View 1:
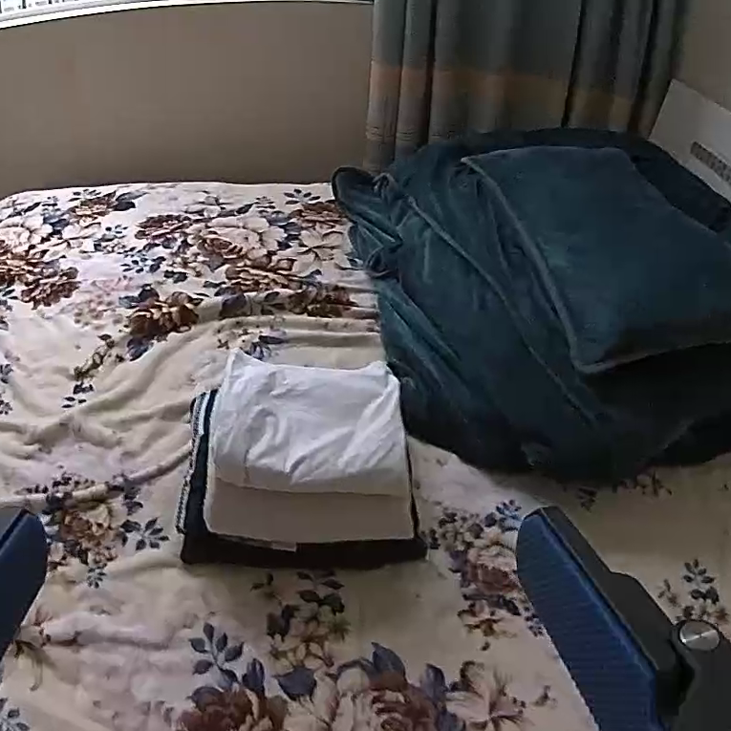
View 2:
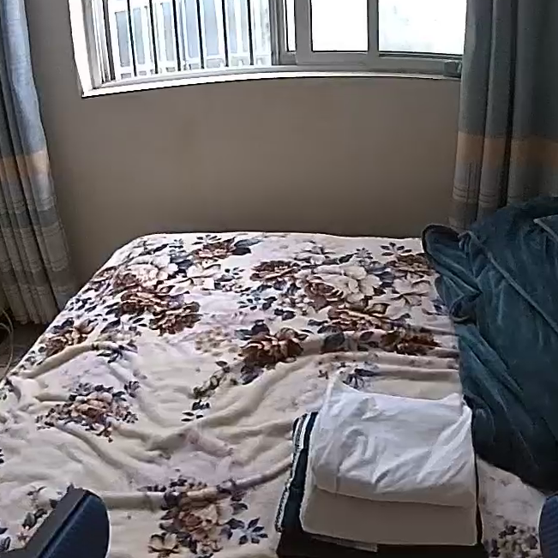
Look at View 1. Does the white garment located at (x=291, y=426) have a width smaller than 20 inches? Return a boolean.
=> True
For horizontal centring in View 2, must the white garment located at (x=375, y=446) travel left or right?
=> left
